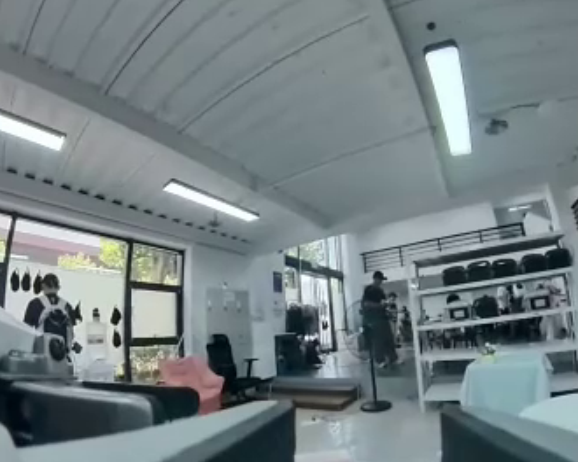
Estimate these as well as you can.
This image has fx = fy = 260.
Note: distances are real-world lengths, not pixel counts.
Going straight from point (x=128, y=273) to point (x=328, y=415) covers 344 cm.
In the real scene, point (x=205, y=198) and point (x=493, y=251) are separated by 324 cm, point to point.
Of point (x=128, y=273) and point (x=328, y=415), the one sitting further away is point (x=128, y=273).
